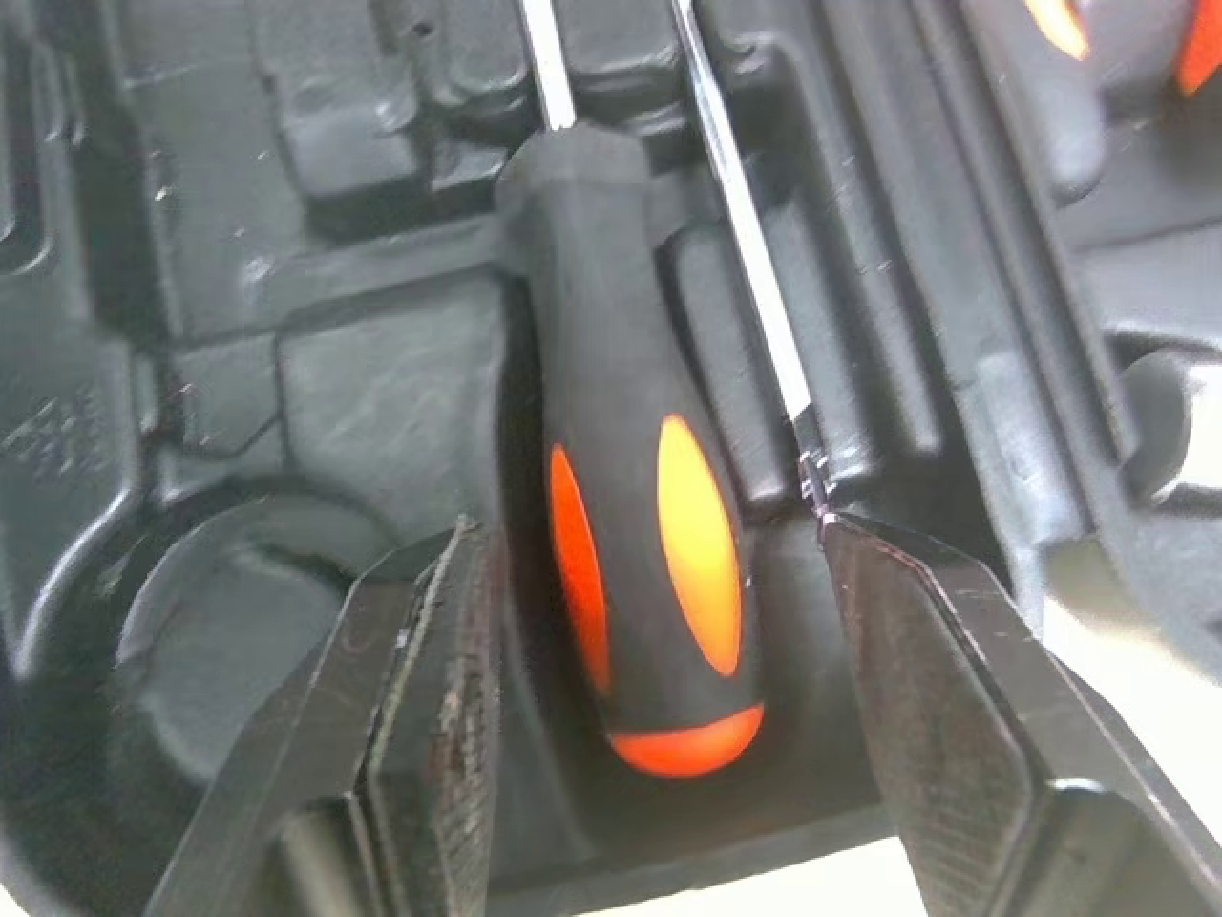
Input: What's your best estimate of how long the screwdriver handle at (x=638, y=554) is? Tell me briefly.
Output: It comes to about 9.1 cm.
Input: How far does the camera sit from the screwdriver handle at (x=638, y=554)? Tell me briefly.
Output: 9.6 cm or so.
Input: will need to grip the screwdriver handle at (x=638, y=554), how wide is it
Tell me briefly.
Output: Approximately 2.5 cm.
